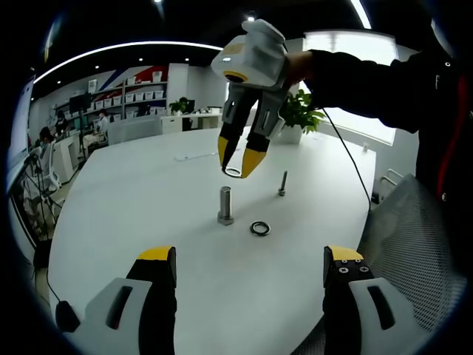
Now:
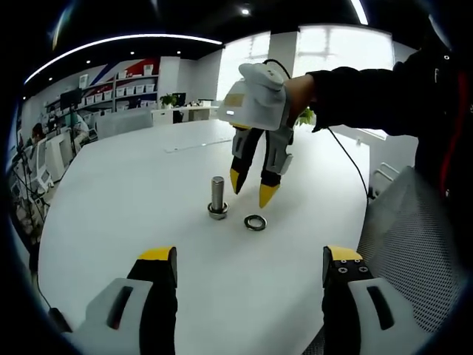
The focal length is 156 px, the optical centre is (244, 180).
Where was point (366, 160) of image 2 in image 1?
[371, 166]
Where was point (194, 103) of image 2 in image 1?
[203, 110]
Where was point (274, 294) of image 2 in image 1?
[275, 295]
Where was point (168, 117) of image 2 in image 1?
[178, 124]
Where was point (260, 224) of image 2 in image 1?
[264, 230]
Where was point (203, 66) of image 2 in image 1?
[211, 74]
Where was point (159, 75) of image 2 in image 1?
[168, 82]
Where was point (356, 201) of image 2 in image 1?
[358, 205]
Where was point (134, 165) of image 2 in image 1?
[145, 172]
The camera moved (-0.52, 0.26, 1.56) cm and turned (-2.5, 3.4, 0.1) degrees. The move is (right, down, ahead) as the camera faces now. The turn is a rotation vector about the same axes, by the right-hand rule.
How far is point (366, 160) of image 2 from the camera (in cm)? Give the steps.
Same point in image 1: (371, 166)
Lens distortion: too large to triangulate
Estimated depth ≈ 72.5 cm
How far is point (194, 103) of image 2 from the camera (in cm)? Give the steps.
Same point in image 1: (203, 110)
Lens distortion: too large to triangulate
Estimated depth ≈ 347.2 cm
